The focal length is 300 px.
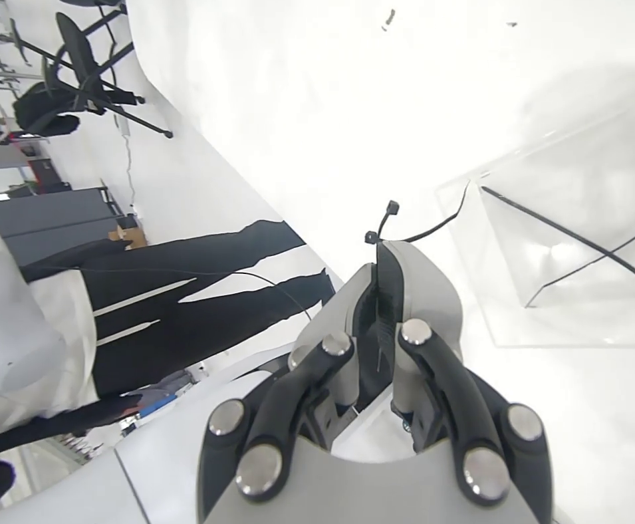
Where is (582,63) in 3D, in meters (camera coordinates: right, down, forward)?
(0.116, -0.087, 0.109)

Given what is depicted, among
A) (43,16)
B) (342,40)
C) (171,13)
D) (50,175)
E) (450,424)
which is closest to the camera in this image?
(450,424)

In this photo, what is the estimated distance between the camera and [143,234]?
14.858 ft

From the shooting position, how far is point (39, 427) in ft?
2.42

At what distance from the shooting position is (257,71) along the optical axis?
11.73 inches

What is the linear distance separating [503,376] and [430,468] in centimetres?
17.7

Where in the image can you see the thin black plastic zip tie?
(392, 208)

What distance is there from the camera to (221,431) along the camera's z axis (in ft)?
0.24

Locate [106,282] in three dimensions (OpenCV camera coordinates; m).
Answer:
(-0.473, 0.049, 0.805)

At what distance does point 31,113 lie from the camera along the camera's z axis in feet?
6.78

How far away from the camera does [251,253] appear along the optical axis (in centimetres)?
109.0

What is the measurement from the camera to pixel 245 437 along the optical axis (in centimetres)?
7.3

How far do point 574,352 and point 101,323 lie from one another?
35.01 inches

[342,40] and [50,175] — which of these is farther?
[50,175]

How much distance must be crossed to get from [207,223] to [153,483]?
2.48 metres

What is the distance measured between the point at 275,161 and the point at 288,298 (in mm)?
771

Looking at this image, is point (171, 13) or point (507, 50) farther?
point (171, 13)

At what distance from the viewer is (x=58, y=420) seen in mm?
753
